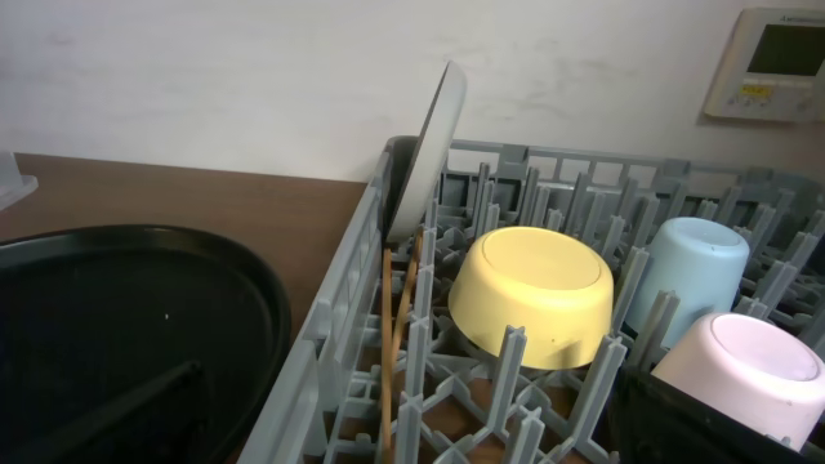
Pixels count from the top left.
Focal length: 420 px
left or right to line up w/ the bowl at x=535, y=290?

right

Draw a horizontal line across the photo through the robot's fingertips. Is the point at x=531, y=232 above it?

yes

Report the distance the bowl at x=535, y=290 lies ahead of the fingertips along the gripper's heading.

approx. 5.8in

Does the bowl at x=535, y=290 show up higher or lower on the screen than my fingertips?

higher

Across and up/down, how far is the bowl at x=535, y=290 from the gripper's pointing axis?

right: 3.0in, down: 2.7in

